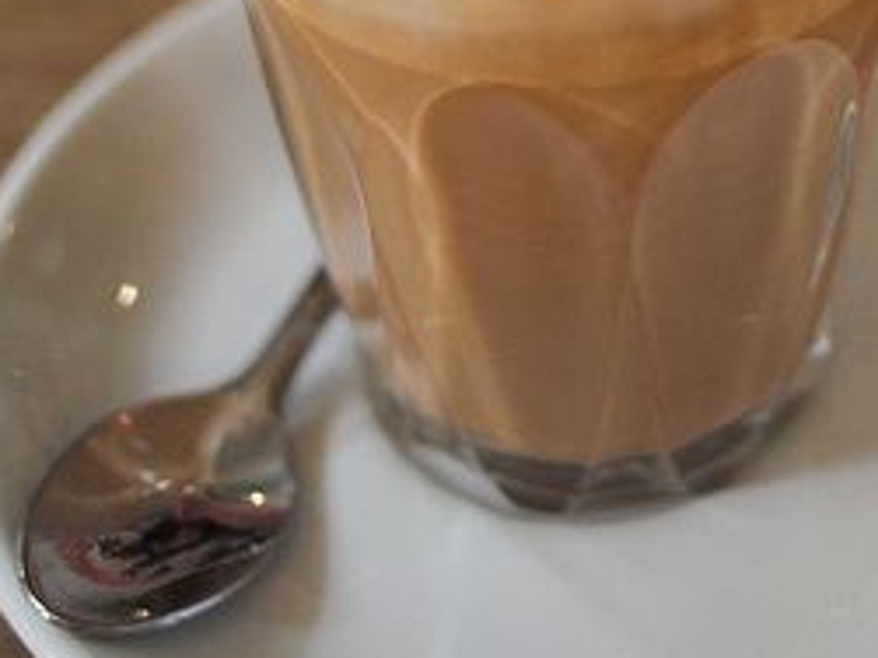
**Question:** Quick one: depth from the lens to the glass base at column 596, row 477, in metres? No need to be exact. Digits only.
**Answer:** 0.33

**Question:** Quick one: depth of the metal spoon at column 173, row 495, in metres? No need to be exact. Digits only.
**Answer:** 0.32

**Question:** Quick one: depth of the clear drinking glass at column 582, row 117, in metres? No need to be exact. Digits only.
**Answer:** 0.30

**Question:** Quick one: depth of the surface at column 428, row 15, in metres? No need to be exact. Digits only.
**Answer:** 0.29

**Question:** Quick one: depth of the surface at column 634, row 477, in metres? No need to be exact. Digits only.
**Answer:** 0.34

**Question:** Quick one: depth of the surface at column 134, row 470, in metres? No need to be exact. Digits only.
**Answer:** 0.32

